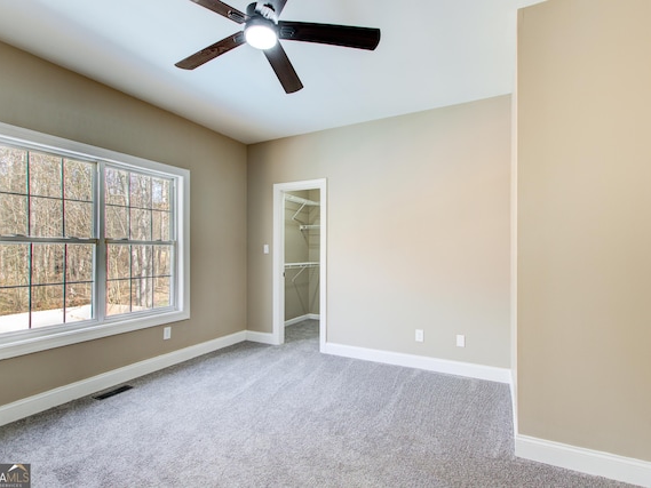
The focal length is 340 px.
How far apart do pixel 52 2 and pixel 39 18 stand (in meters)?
0.24

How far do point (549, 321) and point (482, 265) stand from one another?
1.31 meters

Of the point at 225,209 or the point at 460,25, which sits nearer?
the point at 460,25

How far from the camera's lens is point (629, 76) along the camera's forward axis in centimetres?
182

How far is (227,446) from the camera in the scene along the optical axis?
7.03 feet

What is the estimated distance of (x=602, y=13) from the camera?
1.87 metres

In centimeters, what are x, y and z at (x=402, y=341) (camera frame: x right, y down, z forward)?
(83, 105, 365)

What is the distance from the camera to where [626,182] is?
1.82 meters

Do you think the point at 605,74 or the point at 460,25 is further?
the point at 460,25

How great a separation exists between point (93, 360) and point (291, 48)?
10.0 ft

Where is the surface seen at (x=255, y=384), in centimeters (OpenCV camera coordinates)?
(-65, 130, 311)

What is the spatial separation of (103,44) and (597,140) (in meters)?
3.26

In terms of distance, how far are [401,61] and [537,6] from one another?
0.91 m

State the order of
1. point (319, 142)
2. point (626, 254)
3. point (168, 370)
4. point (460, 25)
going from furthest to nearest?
1. point (319, 142)
2. point (168, 370)
3. point (460, 25)
4. point (626, 254)

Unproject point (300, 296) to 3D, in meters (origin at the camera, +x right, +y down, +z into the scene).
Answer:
(-0.45, 0.93, 5.95)

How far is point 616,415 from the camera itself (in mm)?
1841

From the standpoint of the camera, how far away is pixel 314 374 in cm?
340

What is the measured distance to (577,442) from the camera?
1.93m

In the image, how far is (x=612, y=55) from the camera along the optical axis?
1850mm

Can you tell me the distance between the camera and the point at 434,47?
2.45 m

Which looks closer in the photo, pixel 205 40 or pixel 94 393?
pixel 205 40

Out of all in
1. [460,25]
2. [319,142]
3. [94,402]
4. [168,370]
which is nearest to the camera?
[460,25]

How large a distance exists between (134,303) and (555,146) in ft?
12.3
